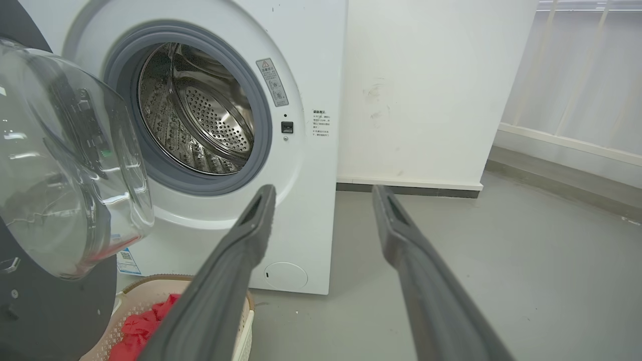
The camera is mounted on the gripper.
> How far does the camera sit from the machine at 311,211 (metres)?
about 0.533 metres
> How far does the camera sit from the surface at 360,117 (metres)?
about 1.018 metres
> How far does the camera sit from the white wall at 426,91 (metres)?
about 0.949 metres
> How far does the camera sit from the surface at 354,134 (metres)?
about 1.054 metres
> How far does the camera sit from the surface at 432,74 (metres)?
about 0.920 metres
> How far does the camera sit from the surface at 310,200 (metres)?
about 0.520 metres
